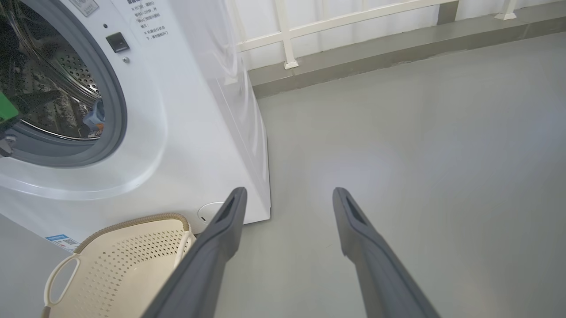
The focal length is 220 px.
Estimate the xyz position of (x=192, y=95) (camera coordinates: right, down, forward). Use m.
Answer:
(-0.126, -0.088, 0.299)

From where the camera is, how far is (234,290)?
1.380 feet

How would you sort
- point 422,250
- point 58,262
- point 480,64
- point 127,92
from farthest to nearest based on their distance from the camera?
point 480,64 → point 58,262 → point 422,250 → point 127,92

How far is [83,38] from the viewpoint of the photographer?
0.256 metres

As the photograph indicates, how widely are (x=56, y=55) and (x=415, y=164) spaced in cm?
93.2

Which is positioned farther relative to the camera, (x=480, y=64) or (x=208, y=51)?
(x=480, y=64)

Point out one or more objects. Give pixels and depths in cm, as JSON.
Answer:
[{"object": "floor", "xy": [419, 154], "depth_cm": 55.0}]

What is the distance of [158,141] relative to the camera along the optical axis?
0.357 meters

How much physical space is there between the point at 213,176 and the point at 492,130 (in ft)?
2.290

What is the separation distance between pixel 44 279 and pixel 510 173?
1.182 m

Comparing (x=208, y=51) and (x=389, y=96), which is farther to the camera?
(x=389, y=96)

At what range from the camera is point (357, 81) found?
883mm

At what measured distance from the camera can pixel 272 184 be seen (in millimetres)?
594

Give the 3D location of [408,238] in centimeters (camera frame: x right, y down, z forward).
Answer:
(24.2, 15.4, 41.0)

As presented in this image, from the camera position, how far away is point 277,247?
0.463 meters

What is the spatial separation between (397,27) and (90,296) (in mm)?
1393

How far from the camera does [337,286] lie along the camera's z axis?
0.382 meters

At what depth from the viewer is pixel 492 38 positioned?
83.4cm
